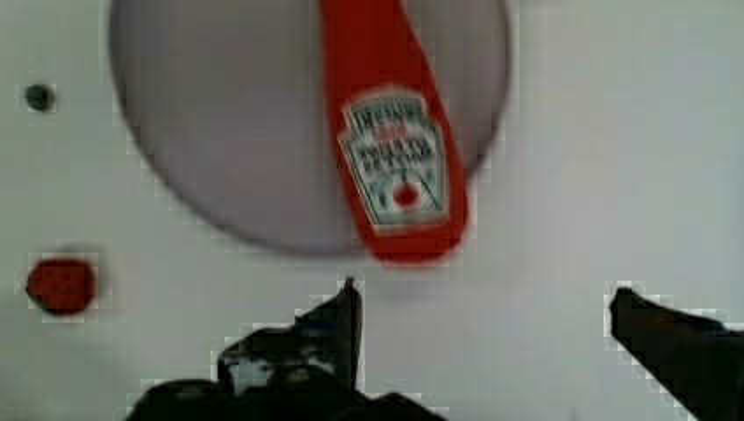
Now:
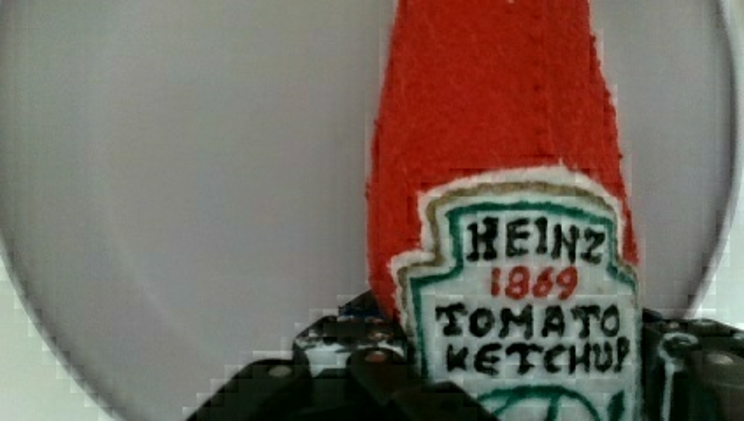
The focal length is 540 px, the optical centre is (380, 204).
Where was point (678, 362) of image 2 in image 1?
on the gripper
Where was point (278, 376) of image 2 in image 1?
on the gripper
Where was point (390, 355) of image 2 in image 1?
on the gripper
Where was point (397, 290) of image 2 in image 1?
moved
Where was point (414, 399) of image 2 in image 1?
on the gripper
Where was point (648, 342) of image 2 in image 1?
on the gripper
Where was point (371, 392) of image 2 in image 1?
on the gripper
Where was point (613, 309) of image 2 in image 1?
moved
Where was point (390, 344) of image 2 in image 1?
on the gripper
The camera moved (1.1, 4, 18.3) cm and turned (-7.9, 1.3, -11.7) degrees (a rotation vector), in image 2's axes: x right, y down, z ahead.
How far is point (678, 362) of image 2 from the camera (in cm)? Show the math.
In image 1: it moves with the camera, so can't triangulate
Estimated depth: about 11.5 cm
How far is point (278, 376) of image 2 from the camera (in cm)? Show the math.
In image 1: it moves with the camera, so can't triangulate
Estimated depth: about 10.1 cm
